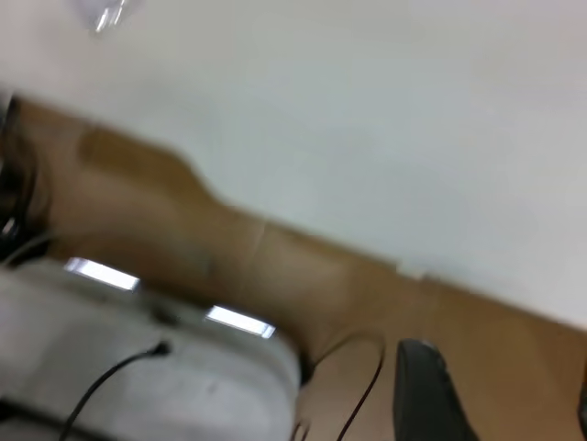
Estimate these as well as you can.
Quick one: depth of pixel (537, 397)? 1.24 m
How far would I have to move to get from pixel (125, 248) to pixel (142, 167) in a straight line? 0.20 m
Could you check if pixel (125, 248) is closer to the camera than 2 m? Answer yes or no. yes
